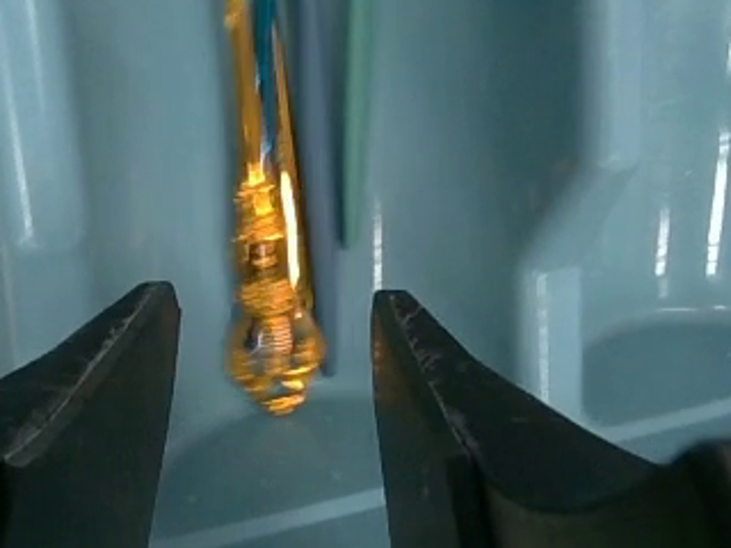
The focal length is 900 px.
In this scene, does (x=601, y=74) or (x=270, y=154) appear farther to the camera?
(x=270, y=154)

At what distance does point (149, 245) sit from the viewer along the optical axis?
22.9 cm

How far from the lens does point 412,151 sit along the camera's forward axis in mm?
238

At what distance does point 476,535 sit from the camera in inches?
2.59

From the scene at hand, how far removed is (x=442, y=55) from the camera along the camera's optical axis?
0.224 m

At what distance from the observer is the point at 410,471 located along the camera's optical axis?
0.102 metres

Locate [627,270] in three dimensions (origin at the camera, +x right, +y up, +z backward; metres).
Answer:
(0.082, 0.002, -0.289)

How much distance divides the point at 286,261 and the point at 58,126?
9.7 cm

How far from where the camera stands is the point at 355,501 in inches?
8.66

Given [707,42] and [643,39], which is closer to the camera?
[643,39]

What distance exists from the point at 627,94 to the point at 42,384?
140 millimetres

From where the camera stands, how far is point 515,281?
0.740ft

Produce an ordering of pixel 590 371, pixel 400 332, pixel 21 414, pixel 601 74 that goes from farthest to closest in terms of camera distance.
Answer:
pixel 590 371 → pixel 601 74 → pixel 400 332 → pixel 21 414

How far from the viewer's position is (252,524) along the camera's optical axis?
21.2 cm

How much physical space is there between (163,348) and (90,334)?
0.082 feet

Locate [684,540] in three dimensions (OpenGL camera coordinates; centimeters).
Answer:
(1.3, -1.1, -3.8)

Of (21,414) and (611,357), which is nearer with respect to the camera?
(21,414)

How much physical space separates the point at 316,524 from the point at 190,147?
0.321ft

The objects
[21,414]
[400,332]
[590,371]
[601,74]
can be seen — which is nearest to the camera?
[21,414]

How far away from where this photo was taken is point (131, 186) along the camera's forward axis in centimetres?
22.1

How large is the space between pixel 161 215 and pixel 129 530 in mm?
124

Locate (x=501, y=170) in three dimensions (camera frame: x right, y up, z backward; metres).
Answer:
(0.033, 0.026, -0.219)

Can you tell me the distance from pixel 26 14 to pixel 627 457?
116 mm
